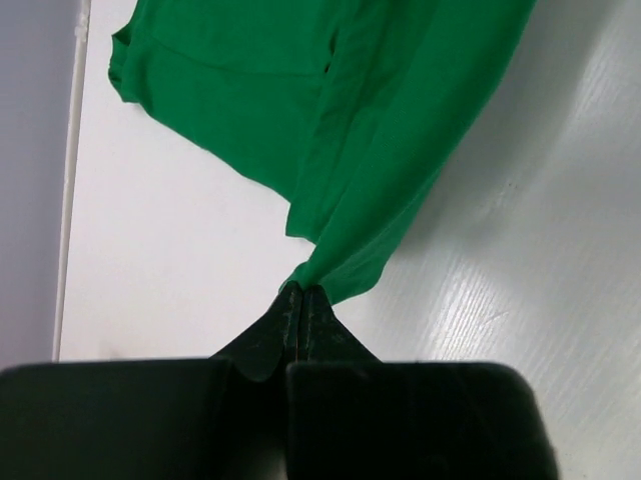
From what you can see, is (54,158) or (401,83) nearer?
(401,83)

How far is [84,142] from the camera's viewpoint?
44.1 centimetres

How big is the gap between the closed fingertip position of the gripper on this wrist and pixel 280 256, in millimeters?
157

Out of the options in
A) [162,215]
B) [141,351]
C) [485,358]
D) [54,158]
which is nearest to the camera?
[485,358]

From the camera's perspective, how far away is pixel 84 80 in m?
0.42

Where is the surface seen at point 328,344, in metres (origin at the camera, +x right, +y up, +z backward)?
(0.001, -0.022, -0.087)

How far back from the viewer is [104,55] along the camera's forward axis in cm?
39.7

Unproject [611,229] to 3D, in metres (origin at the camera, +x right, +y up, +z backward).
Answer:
(0.139, 0.008, -0.187)

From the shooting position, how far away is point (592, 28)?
0.591 feet

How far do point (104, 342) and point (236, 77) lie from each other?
37.0cm

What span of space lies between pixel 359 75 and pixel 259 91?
0.270 feet

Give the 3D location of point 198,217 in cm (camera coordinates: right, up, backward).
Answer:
(-11.1, 2.5, -35.0)

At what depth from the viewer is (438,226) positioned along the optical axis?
0.764 ft

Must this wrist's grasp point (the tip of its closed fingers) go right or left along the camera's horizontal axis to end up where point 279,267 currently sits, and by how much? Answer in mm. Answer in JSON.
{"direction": "left", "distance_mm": 28}

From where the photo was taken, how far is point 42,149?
1.504 ft

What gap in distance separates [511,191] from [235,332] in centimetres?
24.7

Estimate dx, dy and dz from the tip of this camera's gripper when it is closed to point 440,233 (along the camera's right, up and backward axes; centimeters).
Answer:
(7.5, 2.3, -8.3)

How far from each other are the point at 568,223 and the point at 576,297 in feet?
0.12

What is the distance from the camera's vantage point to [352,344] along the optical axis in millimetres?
87

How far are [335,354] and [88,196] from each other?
18.45 inches

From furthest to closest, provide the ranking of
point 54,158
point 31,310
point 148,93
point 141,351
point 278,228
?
point 31,310 > point 54,158 > point 141,351 > point 148,93 > point 278,228

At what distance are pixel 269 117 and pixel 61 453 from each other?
0.884 ft

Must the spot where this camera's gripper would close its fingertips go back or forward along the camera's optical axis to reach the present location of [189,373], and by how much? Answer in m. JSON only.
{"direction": "back", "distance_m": 0.116}

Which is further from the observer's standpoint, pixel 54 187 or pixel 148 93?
pixel 54 187

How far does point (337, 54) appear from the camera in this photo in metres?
0.23

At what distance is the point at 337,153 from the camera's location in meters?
0.24
